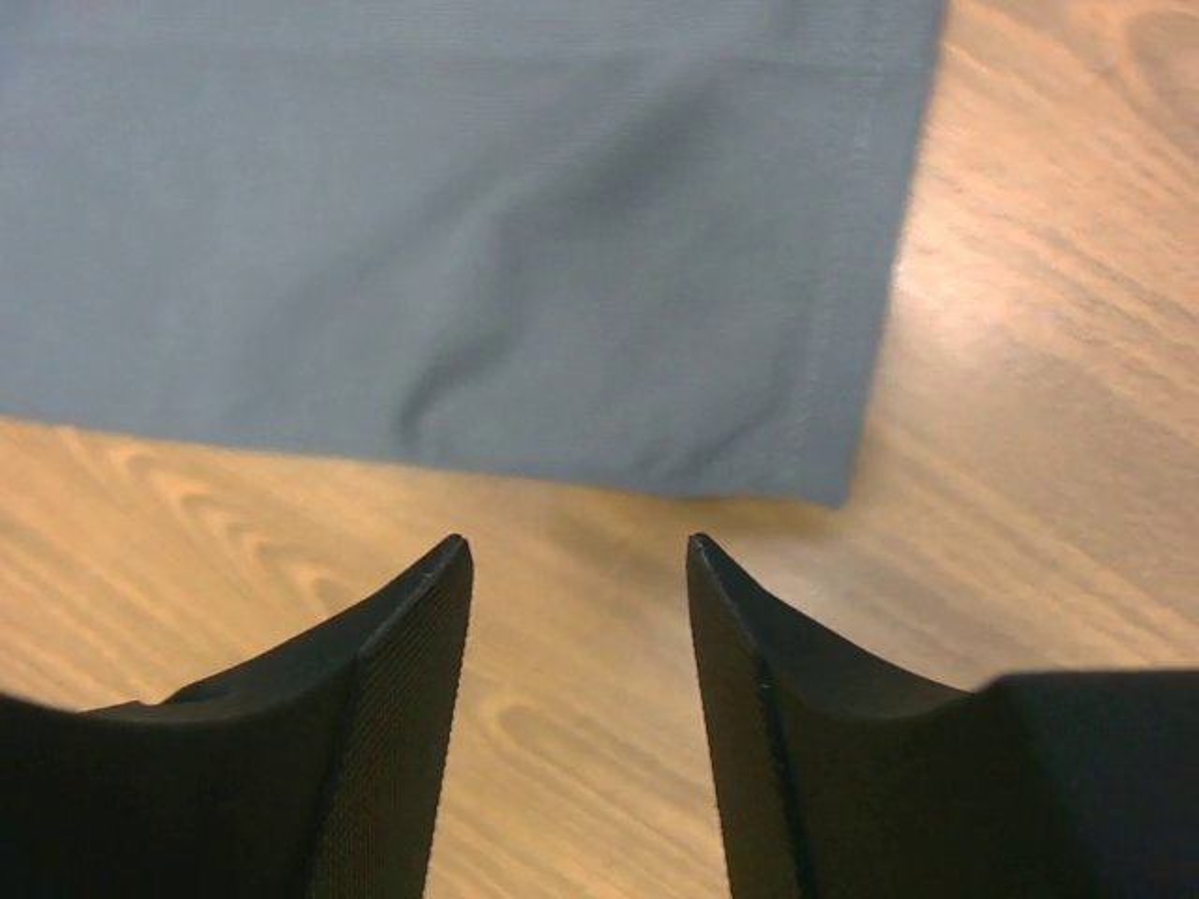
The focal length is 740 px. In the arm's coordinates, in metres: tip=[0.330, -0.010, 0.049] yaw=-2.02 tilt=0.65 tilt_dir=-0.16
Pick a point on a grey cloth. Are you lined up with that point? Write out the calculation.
Grey cloth: pixel (547, 238)
Spot straight below the gripper: (612, 493)
Gap right in the image ≈ -0.015 m
Gap up in the image ≈ 0.063 m
Image right, in the arm's axes = (cos(yaw), sin(yaw)) = (cos(-2.02), sin(-2.02)) = (-0.434, -0.901)
Image up, in the arm's axes = (-sin(yaw), cos(yaw)) = (0.901, -0.434)
Move = gap right × image right + gap up × image up = -0.015 × (-0.434, -0.901) + 0.063 × (0.901, -0.434) = (0.063, -0.014) m
Goal = tip + move = (0.330, -0.010) + (0.063, -0.014) = (0.393, -0.024) m
Length of the move = √(0.063² + (-0.014)²) = 0.065 m
Lined up (within 0.02 m)? 0.065 ≥ 0.02, so no
